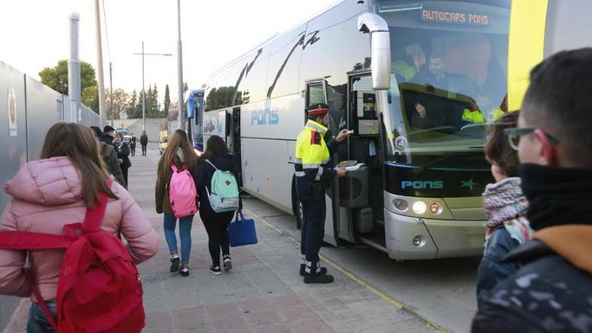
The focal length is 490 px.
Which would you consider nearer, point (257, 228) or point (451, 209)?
point (451, 209)

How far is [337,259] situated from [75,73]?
8.07 metres

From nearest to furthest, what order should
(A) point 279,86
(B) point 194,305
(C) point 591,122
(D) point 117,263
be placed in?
(C) point 591,122 → (D) point 117,263 → (B) point 194,305 → (A) point 279,86

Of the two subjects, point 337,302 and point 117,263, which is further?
point 337,302

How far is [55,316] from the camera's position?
99.4 inches

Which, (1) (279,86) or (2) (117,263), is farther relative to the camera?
(1) (279,86)

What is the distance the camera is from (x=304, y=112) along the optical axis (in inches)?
307

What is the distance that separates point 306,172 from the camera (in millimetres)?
5715

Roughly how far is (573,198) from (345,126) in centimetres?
559

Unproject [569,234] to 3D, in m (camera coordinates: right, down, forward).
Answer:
(0.56, 0.14, 1.00)

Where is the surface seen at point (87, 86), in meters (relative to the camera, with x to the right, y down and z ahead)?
(-23.43, -8.95, 54.84)

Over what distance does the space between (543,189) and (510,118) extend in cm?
108

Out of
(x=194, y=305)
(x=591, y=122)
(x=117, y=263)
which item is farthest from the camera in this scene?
(x=194, y=305)

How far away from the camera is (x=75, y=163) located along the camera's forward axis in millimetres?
2637

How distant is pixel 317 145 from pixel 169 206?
2.07 meters

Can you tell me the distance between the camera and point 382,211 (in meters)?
6.27

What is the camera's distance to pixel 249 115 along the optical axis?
36.3ft

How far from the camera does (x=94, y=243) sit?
8.04 ft

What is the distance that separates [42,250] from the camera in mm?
2479

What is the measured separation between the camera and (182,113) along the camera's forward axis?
2198cm

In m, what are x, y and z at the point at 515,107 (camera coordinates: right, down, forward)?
(1.32, -0.35, 2.94)

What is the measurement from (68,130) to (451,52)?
4.38 meters

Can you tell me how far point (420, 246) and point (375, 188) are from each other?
45.3 inches
